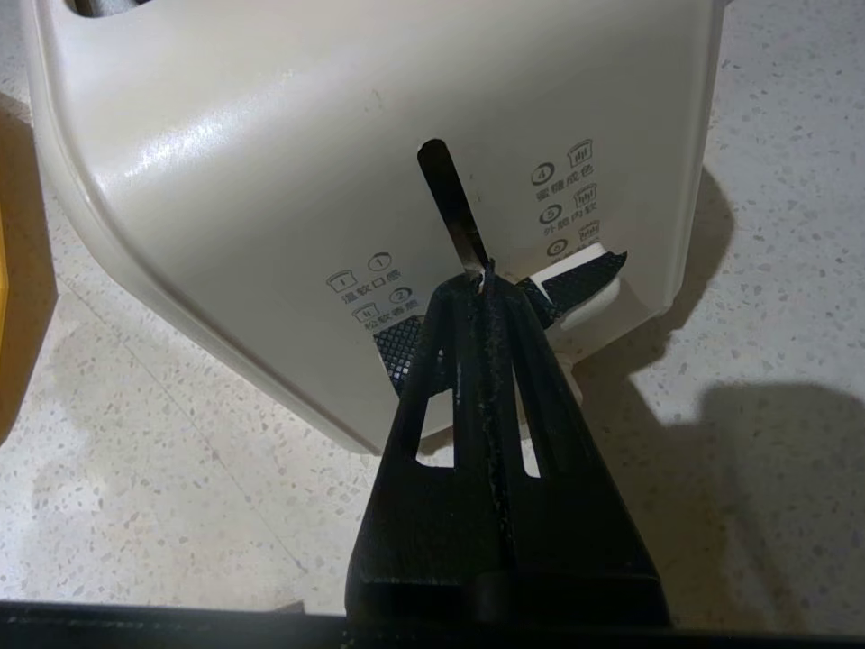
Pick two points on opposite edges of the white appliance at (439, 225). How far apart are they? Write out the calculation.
Physical size ≈ 13.4 cm
Endpoints: (75, 225), (689, 225)
Size in pixels = 689 - 75 = 614 px
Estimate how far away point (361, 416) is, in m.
0.161
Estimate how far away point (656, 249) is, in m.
0.148
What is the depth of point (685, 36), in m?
0.097
